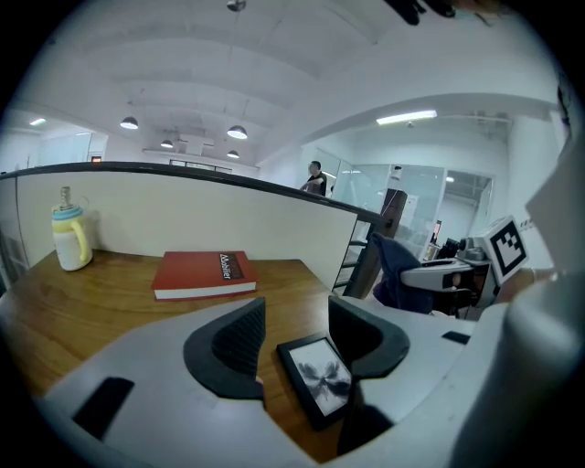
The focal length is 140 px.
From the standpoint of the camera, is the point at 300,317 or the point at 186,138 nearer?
the point at 300,317

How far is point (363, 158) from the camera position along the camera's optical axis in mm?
3422

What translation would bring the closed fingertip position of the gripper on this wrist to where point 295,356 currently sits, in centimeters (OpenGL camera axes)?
(-0.8, -16.1, -7.9)

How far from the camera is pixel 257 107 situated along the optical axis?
297.3cm

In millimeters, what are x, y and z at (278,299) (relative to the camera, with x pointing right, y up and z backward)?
(-45, -178, -337)

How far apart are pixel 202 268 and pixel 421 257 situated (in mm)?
3268

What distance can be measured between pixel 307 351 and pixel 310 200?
47.3cm

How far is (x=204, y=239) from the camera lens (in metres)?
0.389

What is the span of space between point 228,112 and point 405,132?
4819 mm

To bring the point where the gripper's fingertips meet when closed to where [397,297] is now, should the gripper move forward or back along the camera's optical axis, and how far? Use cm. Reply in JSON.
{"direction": "forward", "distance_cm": 5.2}

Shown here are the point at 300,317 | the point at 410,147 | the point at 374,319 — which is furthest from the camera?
the point at 410,147

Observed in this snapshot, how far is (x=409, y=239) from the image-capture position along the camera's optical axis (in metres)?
2.352

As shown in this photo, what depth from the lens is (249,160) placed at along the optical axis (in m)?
5.155

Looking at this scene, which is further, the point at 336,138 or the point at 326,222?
the point at 336,138

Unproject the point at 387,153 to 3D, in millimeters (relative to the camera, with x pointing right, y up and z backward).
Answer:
(2280, 1961, -2780)

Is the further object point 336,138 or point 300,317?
point 336,138

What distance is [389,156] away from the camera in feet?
8.965

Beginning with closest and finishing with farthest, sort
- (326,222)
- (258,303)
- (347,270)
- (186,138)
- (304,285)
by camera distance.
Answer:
(258,303)
(304,285)
(326,222)
(347,270)
(186,138)

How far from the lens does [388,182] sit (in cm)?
287.8

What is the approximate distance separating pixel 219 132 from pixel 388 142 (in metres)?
5.709

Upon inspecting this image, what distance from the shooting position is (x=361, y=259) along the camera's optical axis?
1028 mm

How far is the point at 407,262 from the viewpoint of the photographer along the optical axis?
0.167m

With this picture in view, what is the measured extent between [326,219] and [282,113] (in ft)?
13.979

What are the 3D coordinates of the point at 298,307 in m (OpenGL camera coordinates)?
(0.007, -0.194, -0.324)

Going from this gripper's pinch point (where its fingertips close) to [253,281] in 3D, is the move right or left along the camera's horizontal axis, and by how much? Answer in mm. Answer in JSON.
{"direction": "left", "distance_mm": 115}

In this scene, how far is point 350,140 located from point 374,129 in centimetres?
77.7

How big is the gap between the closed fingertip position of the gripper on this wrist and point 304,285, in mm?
333
